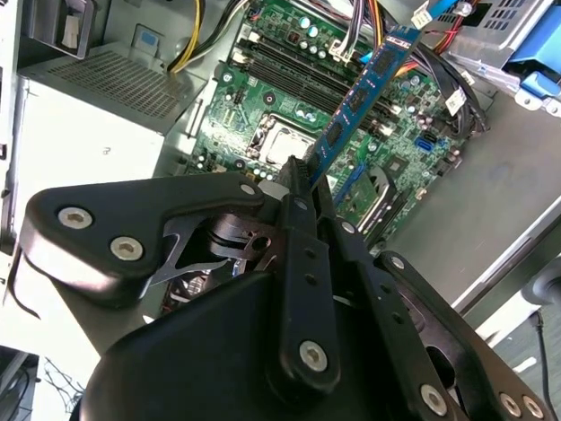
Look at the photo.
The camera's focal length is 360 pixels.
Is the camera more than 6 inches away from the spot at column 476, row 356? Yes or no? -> No.
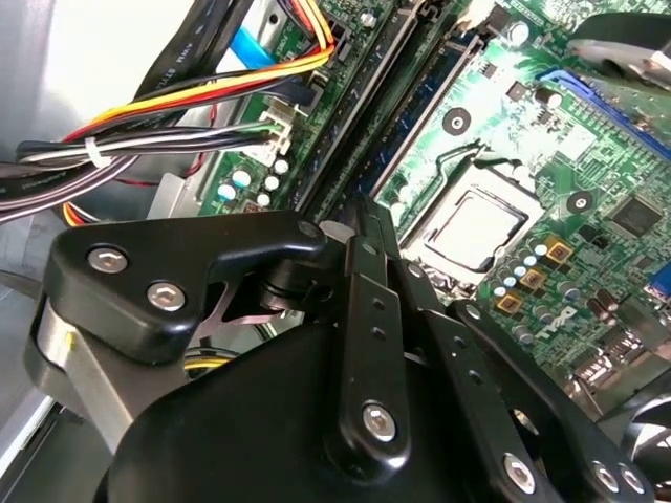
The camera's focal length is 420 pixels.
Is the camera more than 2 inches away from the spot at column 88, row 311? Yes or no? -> Yes.
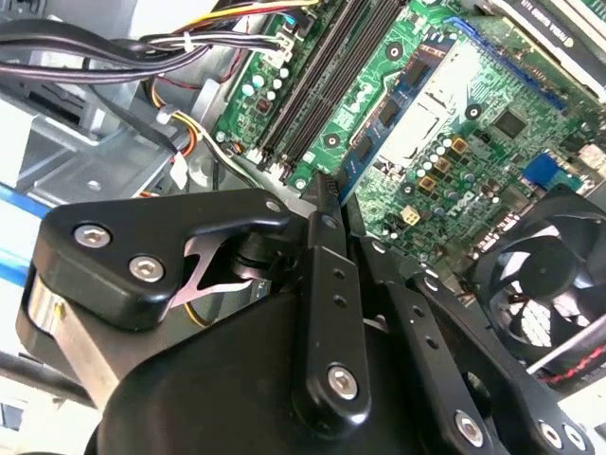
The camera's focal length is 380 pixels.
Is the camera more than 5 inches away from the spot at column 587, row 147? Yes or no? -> Yes.
